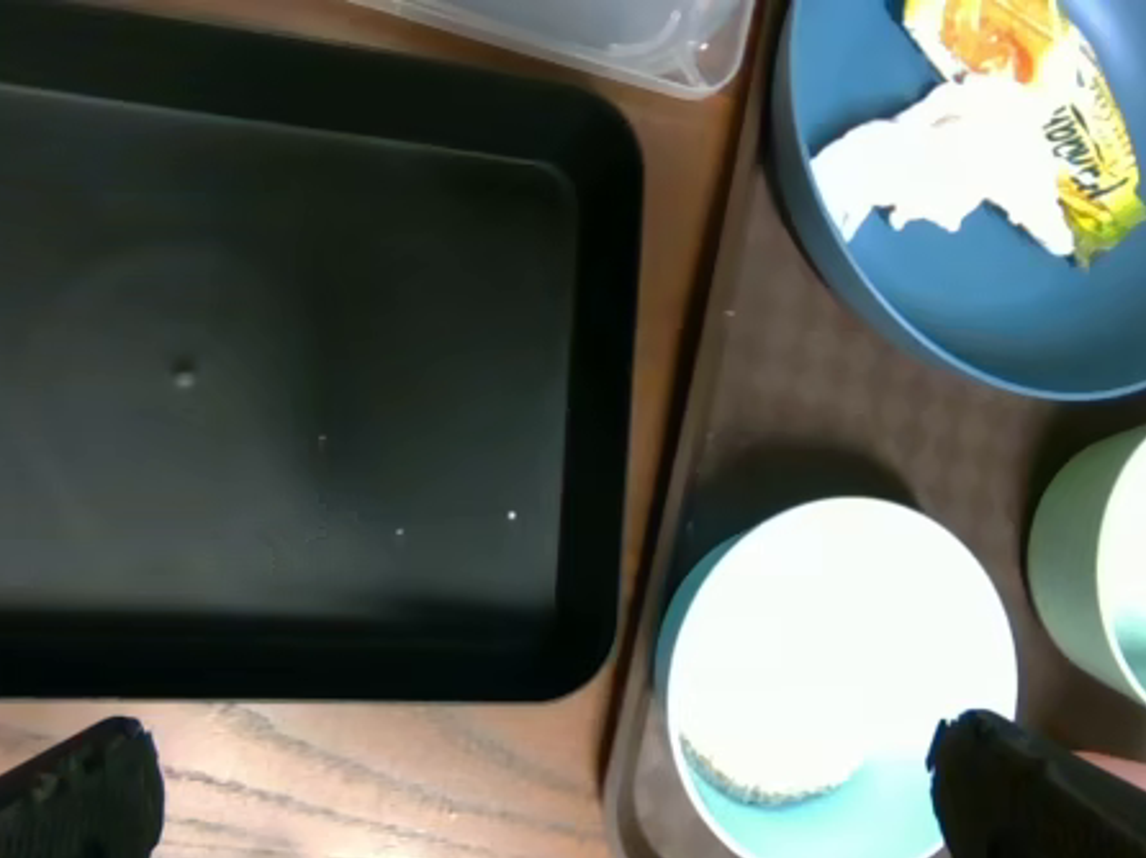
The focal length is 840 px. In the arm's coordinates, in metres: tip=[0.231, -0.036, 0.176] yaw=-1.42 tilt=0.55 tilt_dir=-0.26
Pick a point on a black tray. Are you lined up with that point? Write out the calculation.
Black tray: pixel (170, 399)
Going straight down, the gripper lands at: (402, 591)
Error right in the picture ≈ -0.073 m
Error up in the picture ≈ 0.060 m
Picture right, in the arm's axes = (cos(yaw), sin(yaw)) = (cos(-1.42), sin(-1.42)) = (0.150, -0.989)
Picture up, in the arm's axes = (-sin(yaw), cos(yaw)) = (0.989, 0.150)
Move = error right × picture right + error up × picture up = -0.073 × (0.150, -0.989) + 0.060 × (0.989, 0.150) = (0.048, 0.081) m
Goal = tip + move = (0.231, -0.036) + (0.048, 0.081) = (0.279, 0.045) m
Length of the move = √(0.048² + 0.081²) = 0.094 m
Lined up (within 0.02 m)? 0.094 ≥ 0.02, so no
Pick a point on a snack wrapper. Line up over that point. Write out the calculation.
Snack wrapper: pixel (1011, 39)
Going straight down, the gripper lands at: (402, 591)
Error right in the picture ≈ 0.213 m
Error up in the picture ≈ 0.201 m
Picture right, in the arm's axes = (cos(yaw), sin(yaw)) = (cos(-1.42), sin(-1.42)) = (0.150, -0.989)
Picture up, in the arm's axes = (-sin(yaw), cos(yaw)) = (0.989, 0.150)
Move = error right × picture right + error up × picture up = 0.213 × (0.150, -0.989) + 0.201 × (0.989, 0.150) = (0.231, -0.181) m
Goal = tip + move = (0.231, -0.036) + (0.231, -0.181) = (0.462, -0.217) m
Length of the move = √(0.231² + (-0.181)²) = 0.293 m
Lined up already (within 0.02 m)? 0.293 ≥ 0.02, so no
